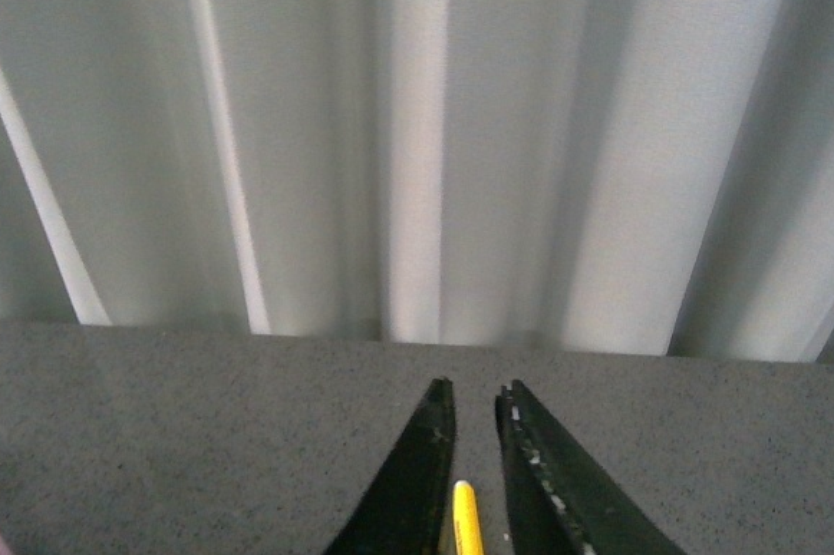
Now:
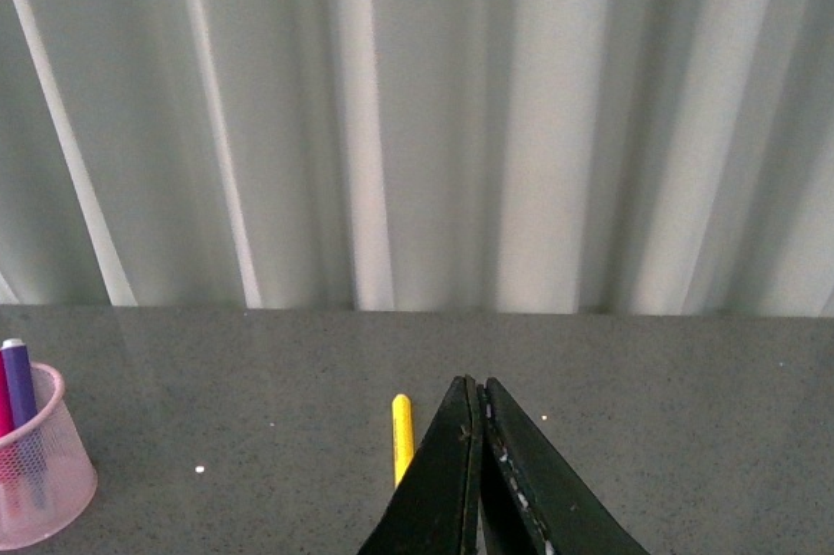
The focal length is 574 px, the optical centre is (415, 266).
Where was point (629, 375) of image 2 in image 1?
[753, 451]
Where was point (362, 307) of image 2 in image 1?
[397, 339]
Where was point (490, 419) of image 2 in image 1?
on the gripper
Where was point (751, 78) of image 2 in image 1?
out of view
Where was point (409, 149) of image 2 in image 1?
[477, 145]
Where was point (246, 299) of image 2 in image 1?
[249, 322]
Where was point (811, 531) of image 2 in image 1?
out of view
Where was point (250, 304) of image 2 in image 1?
[255, 329]
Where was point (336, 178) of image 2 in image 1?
[372, 177]
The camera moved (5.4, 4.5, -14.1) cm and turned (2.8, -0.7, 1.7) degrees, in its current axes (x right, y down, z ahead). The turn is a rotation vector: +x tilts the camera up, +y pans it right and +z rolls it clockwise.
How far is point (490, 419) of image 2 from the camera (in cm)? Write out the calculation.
Same point in image 1: it moves with the camera, so can't triangulate
Depth ≈ 8.5 cm
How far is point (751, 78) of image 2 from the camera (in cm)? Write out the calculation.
Same point in image 1: out of view, so can't triangulate
Depth ≈ 50.5 cm
